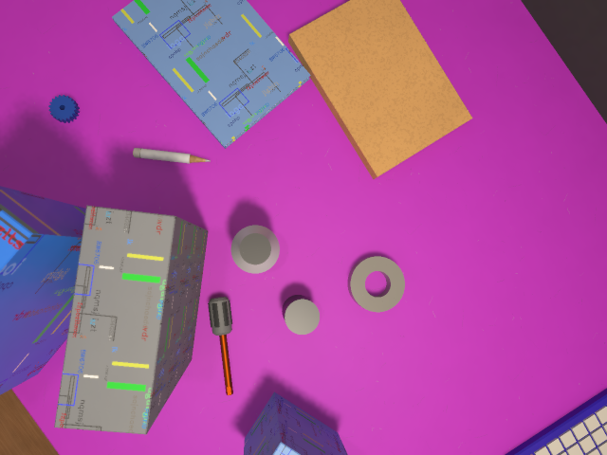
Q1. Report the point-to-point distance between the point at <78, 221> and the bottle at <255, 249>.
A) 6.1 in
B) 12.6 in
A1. A

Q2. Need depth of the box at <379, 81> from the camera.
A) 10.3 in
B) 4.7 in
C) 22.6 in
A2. C

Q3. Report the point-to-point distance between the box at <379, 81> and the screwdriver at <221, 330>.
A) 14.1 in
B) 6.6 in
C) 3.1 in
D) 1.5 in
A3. A

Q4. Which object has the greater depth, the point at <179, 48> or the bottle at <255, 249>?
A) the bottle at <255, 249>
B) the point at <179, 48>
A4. B

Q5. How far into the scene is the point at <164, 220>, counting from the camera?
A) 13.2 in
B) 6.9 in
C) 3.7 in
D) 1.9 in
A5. A

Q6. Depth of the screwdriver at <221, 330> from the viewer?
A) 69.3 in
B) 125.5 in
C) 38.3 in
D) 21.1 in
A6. D

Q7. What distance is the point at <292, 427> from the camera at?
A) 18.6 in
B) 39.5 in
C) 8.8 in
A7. A

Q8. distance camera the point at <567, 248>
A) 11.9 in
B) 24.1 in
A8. B

